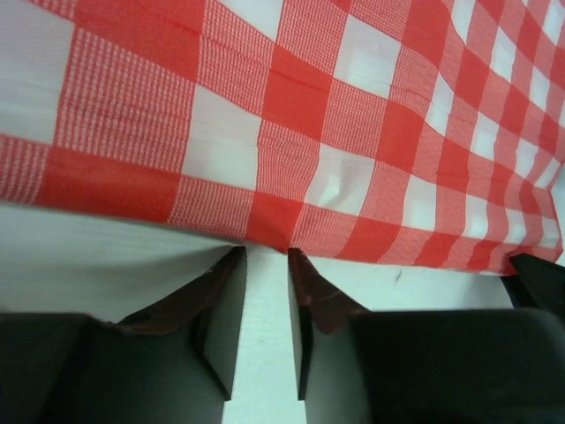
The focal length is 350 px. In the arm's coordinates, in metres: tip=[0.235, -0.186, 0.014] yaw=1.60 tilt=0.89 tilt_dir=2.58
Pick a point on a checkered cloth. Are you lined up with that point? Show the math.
Checkered cloth: at (387, 132)
Where the gripper would land if lowered straight down: (259, 249)
Offset right in the image ≈ 0.062 m
Offset up in the image ≈ 0.052 m
Image right, in the arm's axes = (cos(yaw), sin(yaw)) = (cos(1.60), sin(1.60)) = (-0.029, 1.000)
Image up, in the arm's axes = (-sin(yaw), cos(yaw)) = (-1.000, -0.029)
Move = offset right × image right + offset up × image up = 0.062 × (-0.029, 1.000) + 0.052 × (-1.000, -0.029) = (-0.054, 0.060) m
Goal = tip + move = (0.235, -0.186) + (-0.054, 0.060) = (0.181, -0.126) m
Distance to move = √((-0.054)² + 0.060²) = 0.081 m
Lined up (within 0.02 m)? 0.081 ≥ 0.02, so no
